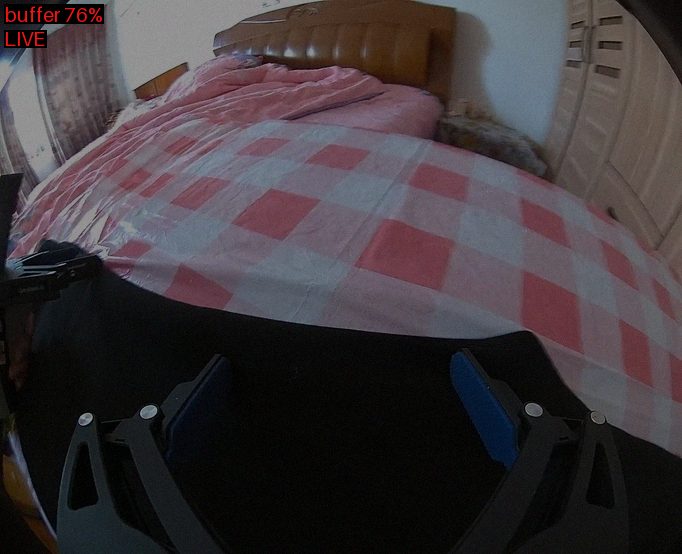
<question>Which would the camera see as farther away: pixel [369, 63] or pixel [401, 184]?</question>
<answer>pixel [369, 63]</answer>
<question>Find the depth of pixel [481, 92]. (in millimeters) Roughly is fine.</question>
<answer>1027 mm</answer>
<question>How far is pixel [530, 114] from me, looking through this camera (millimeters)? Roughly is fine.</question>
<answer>956 mm</answer>
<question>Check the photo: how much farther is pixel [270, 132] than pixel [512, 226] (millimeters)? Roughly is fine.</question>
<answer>139 mm</answer>
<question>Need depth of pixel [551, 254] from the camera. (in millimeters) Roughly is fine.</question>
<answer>172 mm</answer>
